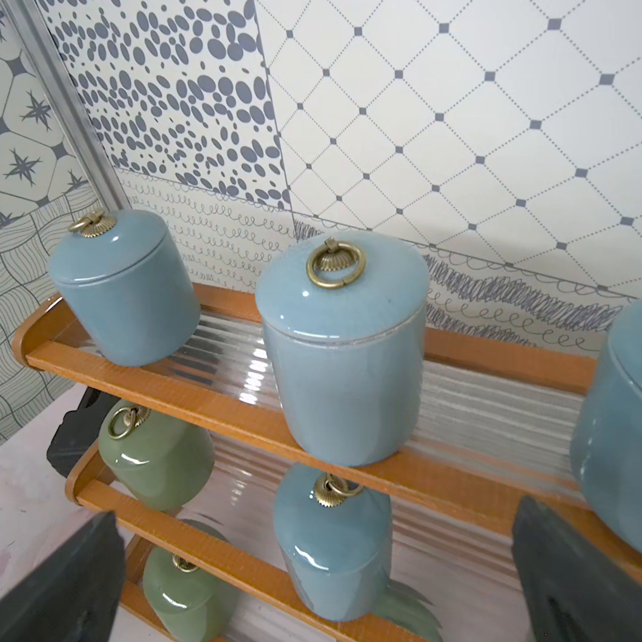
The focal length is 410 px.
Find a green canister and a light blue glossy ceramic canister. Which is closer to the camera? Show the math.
Green canister: at (157, 450), depth ≈ 30.5 cm
Light blue glossy ceramic canister: at (117, 269), depth ≈ 23.7 cm
Depths: 23.7 < 30.5
Closer: light blue glossy ceramic canister
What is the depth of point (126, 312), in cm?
25.2
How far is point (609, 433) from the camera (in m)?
0.154
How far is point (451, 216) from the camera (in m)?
0.355
